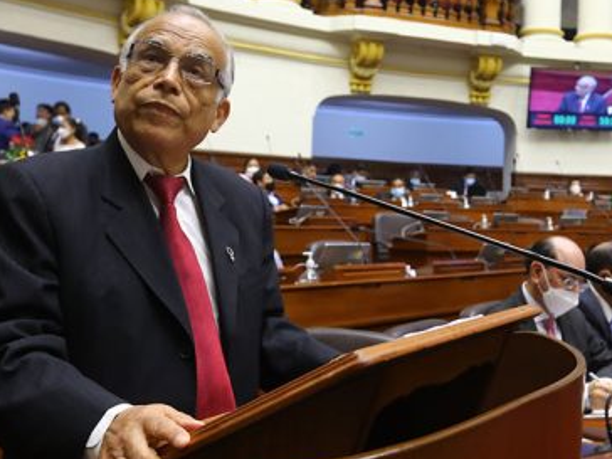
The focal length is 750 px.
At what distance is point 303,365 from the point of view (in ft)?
4.27

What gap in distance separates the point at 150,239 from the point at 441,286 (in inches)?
138

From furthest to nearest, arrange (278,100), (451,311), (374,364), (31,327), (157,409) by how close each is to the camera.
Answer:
(278,100) → (451,311) → (31,327) → (157,409) → (374,364)

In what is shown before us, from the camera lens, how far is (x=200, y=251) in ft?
4.17

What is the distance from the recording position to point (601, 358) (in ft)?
9.57

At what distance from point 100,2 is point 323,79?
3.11 meters

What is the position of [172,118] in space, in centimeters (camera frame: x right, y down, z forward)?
(-20, -17, 119)

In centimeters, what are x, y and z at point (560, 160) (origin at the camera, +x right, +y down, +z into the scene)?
(388, -105, 1109)

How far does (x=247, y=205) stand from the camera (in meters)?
1.38

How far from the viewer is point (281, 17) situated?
9.50 metres

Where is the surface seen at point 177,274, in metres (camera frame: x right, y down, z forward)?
(-0.19, 0.07, 1.18)

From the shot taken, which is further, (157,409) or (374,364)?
(157,409)

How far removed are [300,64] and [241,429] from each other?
31.1 feet

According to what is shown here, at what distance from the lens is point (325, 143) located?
14.6 m

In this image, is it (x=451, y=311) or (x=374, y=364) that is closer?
(x=374, y=364)

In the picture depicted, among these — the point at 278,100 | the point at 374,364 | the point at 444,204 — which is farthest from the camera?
the point at 278,100

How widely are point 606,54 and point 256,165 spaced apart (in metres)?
6.23

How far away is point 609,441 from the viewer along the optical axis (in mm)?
1518

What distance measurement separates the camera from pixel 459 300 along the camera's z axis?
4635mm

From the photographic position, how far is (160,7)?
8376mm

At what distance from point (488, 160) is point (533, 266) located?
13.1m

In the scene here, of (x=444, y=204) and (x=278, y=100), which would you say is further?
(x=278, y=100)

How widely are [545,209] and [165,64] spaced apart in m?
8.36
